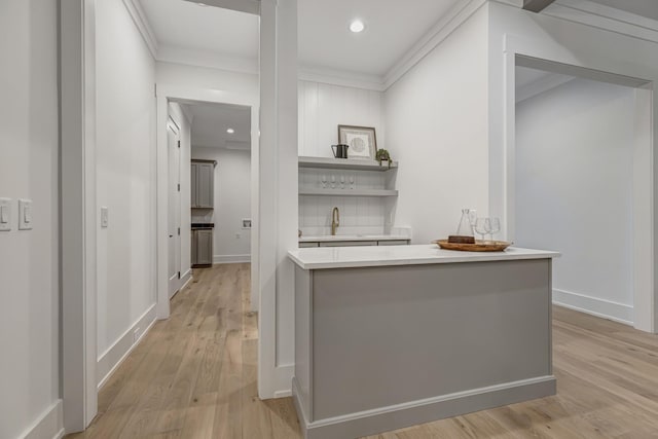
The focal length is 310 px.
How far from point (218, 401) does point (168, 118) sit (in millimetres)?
3160

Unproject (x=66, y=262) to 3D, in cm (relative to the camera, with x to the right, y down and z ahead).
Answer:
(-130, 21, 154)

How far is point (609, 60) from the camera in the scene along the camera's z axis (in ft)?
8.99

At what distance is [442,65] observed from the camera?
9.67 feet

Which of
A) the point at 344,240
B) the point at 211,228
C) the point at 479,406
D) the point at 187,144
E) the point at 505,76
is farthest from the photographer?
the point at 211,228

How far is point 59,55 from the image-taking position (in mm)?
1542

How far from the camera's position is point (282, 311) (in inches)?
74.3

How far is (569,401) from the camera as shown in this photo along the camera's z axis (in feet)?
5.91

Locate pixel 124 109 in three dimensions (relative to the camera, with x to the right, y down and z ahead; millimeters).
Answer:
(-1577, -850, 2404)

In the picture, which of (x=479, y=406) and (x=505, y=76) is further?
(x=505, y=76)

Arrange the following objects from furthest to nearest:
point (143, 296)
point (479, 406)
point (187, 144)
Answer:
point (187, 144)
point (143, 296)
point (479, 406)

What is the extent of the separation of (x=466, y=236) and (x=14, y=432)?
7.89 feet

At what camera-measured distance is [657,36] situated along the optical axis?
292cm

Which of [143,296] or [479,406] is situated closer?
[479,406]

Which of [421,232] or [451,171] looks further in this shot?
[421,232]

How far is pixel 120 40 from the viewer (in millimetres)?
2318

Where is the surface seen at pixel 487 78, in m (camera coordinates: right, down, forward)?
(1.21, -1.08, 2.38)

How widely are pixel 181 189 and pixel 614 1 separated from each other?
5194 millimetres

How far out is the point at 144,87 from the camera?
2889 mm

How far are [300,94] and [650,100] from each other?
3.49 m

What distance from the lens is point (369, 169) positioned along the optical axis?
3.93 metres

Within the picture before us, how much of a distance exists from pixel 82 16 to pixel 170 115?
93.4 inches

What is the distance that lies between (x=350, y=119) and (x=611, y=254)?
10.6 ft
